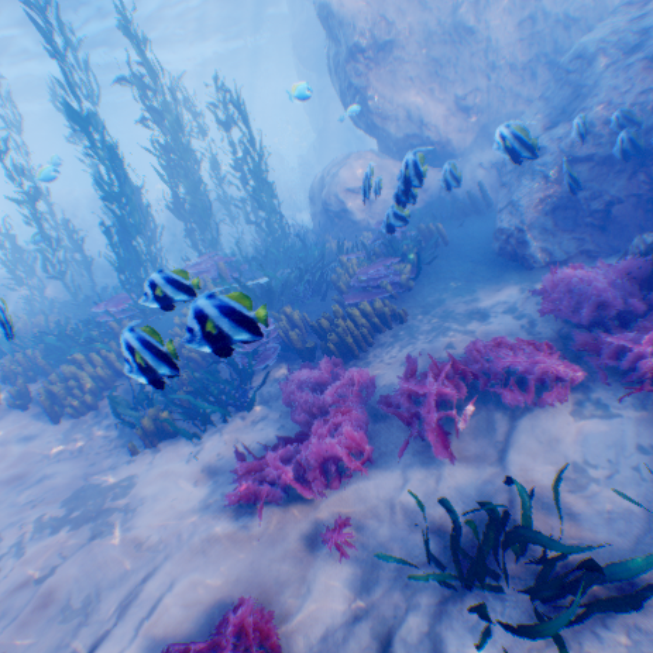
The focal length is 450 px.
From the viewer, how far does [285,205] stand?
28.2 metres

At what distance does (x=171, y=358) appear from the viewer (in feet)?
11.9

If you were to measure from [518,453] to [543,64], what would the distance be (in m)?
12.4

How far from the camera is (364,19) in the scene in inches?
485

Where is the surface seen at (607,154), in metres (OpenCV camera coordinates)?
(5.03, -3.07, 8.08)

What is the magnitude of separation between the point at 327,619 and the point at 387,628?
1.77 ft

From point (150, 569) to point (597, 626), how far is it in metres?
4.32

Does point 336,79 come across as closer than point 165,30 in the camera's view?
Yes

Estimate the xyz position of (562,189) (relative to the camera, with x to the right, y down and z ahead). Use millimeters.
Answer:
(4492, -2591, 8590)

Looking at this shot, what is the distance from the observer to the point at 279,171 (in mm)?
36206

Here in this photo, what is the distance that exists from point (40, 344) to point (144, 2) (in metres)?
22.2

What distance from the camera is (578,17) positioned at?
12124 mm

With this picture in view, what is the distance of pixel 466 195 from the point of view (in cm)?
1161

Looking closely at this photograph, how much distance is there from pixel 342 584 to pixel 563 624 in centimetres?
193

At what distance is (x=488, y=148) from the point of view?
12.9m

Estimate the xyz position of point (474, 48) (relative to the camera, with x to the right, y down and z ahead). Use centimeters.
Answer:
(425, -792, 1311)

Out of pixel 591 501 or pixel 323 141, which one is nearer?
pixel 591 501

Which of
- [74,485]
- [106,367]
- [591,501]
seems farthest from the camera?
[106,367]

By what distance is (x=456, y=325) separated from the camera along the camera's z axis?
23.9ft

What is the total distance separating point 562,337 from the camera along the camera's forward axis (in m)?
5.99

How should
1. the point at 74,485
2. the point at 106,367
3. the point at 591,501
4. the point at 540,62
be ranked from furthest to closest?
1. the point at 540,62
2. the point at 106,367
3. the point at 74,485
4. the point at 591,501

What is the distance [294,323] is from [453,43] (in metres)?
9.94

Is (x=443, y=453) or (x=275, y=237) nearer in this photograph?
(x=443, y=453)
